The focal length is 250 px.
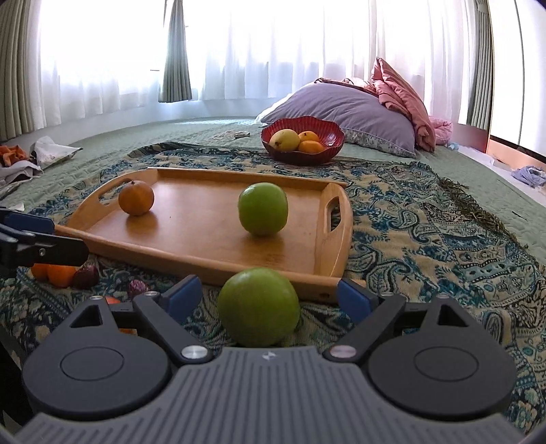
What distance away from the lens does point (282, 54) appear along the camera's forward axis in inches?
57.84

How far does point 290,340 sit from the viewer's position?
167 mm

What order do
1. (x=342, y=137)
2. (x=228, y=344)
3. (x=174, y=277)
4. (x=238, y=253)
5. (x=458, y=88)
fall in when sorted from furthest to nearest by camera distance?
(x=458, y=88) > (x=342, y=137) > (x=238, y=253) > (x=174, y=277) > (x=228, y=344)

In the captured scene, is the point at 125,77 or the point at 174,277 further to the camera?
the point at 125,77

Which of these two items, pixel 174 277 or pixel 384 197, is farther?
pixel 384 197

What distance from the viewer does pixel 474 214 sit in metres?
0.347

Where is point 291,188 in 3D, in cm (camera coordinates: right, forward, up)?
(3.5, 41.5, 4.9)

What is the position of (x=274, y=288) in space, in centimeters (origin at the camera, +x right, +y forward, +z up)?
(0.3, 15.7, -4.4)

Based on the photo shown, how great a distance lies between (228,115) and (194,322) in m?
1.825

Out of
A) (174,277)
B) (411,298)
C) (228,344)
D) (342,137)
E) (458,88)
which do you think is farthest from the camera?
(458,88)

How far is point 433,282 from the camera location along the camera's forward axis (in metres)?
0.214

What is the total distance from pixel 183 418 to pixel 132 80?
1802mm

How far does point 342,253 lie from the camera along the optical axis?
21.8cm

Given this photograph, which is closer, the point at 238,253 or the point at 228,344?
the point at 228,344

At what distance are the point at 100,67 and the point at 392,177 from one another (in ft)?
5.090

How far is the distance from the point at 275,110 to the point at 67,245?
43.44 inches

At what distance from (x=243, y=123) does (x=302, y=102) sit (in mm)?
458

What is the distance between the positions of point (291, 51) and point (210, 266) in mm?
1704

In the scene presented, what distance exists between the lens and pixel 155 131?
1.213 meters

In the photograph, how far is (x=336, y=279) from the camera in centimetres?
19.3

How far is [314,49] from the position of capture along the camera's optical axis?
1.395m

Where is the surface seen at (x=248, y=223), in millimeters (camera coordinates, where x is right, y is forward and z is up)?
(-23, 267, -5)

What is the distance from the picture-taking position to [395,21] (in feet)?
3.724
